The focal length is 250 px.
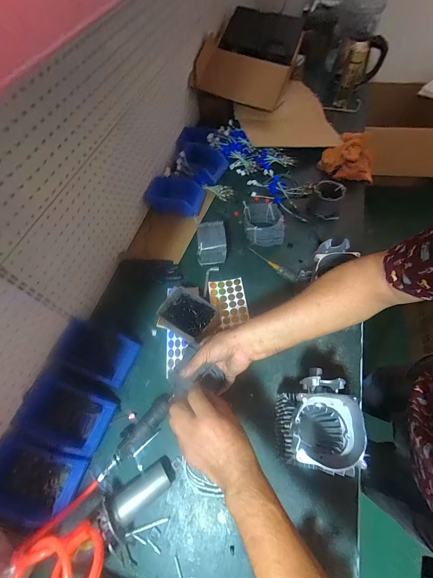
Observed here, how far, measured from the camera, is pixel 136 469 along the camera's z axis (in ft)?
1.871

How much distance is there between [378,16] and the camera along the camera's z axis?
1.209m

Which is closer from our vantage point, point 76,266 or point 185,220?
point 76,266

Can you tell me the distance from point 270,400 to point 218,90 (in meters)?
1.583

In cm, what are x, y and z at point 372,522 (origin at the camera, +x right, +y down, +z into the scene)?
(65.4, 98.1, 105.5)

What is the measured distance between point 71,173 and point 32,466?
64.8cm

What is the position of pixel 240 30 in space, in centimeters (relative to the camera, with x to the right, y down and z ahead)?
(9.9, -107.1, 104.3)

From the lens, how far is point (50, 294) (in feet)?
1.915

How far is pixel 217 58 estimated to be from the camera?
1.129 m

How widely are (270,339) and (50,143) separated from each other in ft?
1.829

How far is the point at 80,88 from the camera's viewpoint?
0.522 metres

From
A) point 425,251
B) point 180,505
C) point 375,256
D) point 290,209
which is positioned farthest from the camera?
point 290,209

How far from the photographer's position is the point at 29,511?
1.619 feet

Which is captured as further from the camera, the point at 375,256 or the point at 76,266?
the point at 76,266

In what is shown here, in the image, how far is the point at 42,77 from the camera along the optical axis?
43.9cm

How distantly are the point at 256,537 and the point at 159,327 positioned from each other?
510 millimetres

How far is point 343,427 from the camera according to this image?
44.9cm

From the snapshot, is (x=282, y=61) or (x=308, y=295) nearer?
(x=308, y=295)

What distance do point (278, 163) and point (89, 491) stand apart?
1160mm

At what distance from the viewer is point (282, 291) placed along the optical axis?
745 millimetres

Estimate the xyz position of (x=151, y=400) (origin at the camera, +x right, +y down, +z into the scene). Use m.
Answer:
(-0.164, 0.280, 0.631)

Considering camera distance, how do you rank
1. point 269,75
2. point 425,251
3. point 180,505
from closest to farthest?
point 425,251
point 180,505
point 269,75

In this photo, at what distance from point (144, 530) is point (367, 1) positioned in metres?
1.924
